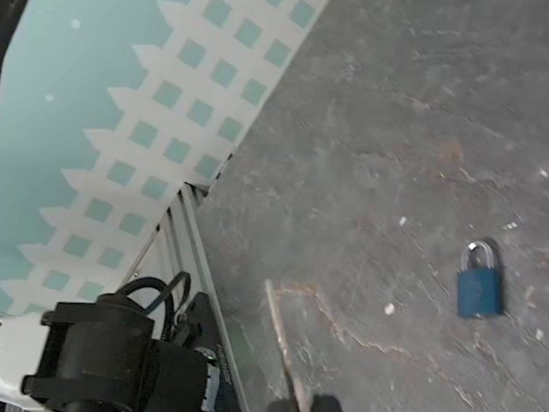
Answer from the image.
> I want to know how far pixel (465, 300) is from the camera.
304 mm
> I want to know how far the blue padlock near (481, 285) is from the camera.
299 mm
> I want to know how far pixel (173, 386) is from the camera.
449 mm
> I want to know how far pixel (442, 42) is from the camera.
407 mm
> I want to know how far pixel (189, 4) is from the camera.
629 mm
